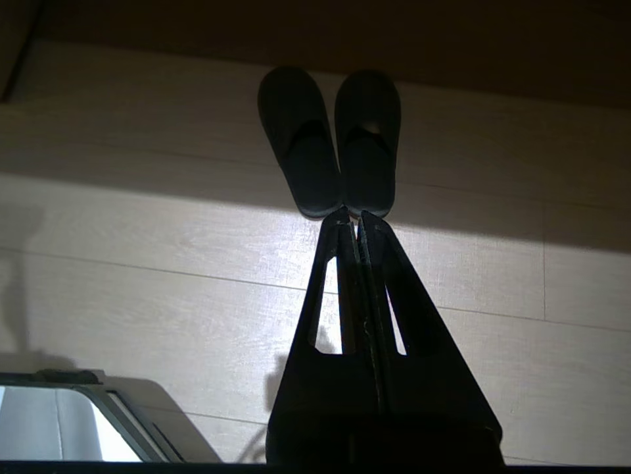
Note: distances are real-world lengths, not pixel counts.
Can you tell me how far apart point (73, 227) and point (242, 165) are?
0.284m

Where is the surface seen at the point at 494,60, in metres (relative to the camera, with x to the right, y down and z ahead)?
(0.324, -0.320, 0.759)

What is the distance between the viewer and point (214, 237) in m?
0.671

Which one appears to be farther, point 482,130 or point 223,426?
point 482,130

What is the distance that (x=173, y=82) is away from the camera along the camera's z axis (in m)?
0.746

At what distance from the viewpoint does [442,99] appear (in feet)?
2.416

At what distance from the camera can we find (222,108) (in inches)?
28.82

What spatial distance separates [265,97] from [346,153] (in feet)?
0.554

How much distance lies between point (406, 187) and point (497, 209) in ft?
0.497

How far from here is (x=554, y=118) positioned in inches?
28.62

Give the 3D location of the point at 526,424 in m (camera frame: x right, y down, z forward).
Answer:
(0.301, 0.266, 0.593)

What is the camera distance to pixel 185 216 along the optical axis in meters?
0.681

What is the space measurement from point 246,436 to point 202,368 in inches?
4.50

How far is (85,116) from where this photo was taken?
28.67 inches

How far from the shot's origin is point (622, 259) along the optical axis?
2.160ft

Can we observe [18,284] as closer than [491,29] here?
Yes

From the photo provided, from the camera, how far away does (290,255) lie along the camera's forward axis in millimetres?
662

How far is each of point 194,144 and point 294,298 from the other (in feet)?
1.016

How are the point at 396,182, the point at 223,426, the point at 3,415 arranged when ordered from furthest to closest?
the point at 396,182, the point at 223,426, the point at 3,415

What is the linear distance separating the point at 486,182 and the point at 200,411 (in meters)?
0.565

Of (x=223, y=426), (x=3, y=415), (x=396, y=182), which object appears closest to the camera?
(x=3, y=415)

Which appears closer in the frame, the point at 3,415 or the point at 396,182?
the point at 3,415

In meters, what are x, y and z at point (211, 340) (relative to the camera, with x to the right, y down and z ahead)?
(-0.154, 0.152, 0.628)
